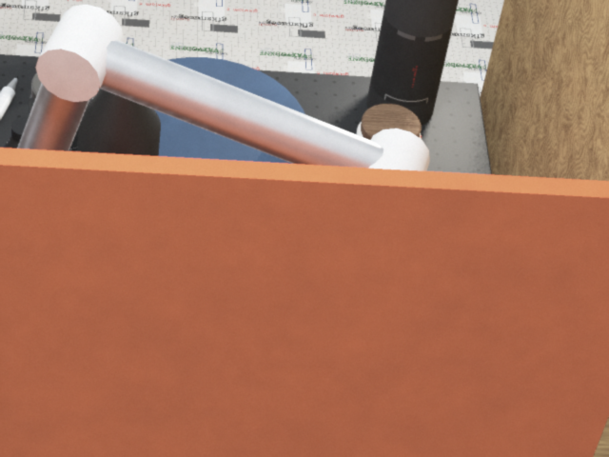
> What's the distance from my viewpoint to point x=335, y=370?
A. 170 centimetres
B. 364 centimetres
A.
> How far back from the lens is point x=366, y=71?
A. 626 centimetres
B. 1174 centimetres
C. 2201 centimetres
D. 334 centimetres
D.
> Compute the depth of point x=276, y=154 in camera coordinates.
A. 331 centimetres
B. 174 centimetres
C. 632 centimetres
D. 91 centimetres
B.
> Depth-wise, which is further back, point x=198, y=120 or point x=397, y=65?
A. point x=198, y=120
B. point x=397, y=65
B.
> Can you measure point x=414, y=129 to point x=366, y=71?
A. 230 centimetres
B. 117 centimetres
B.
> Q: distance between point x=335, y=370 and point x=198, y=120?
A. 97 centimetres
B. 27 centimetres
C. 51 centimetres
B.
